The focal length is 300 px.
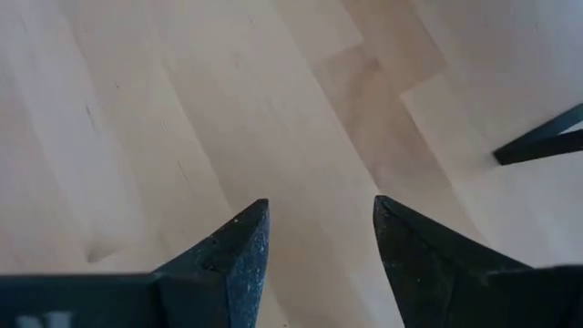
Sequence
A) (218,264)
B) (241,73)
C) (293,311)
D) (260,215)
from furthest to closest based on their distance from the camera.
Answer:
(241,73) > (293,311) > (260,215) > (218,264)

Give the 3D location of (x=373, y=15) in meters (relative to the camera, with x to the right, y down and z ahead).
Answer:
(0.063, -0.114, 0.225)

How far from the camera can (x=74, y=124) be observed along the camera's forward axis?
7.83 inches

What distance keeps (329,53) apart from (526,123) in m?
0.156

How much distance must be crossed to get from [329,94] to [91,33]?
176 mm

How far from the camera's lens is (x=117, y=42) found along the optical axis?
21.0 centimetres

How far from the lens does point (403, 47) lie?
0.222m

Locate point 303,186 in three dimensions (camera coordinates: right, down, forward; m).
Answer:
(0.009, 0.014, 0.201)

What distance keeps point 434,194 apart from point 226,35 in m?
0.188

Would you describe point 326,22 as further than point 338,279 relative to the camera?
Yes

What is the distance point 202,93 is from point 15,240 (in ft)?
0.496

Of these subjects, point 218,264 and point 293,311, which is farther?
point 293,311

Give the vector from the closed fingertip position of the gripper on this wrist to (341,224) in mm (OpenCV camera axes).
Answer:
(23, 21, 89)

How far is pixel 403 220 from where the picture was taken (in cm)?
8.4

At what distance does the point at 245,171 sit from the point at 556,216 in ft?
0.724

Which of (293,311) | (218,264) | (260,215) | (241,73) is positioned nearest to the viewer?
(218,264)

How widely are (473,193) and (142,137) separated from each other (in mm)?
232

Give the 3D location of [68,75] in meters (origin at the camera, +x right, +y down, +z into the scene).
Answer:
(-0.155, -0.063, 0.204)

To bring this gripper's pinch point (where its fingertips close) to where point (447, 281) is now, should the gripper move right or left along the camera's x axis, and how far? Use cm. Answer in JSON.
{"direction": "right", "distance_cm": 2.3}

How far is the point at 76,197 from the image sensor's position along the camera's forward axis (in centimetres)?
19.2

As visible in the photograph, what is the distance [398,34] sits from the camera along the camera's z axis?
0.733ft

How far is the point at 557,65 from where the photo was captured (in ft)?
0.743

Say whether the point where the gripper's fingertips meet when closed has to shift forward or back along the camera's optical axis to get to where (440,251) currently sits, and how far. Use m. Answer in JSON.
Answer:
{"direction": "back", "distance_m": 0.042}

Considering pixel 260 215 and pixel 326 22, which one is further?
pixel 326 22

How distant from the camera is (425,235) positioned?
7.5 centimetres

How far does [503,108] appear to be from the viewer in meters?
0.218

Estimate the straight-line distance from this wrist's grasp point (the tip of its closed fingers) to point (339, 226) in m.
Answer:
0.094
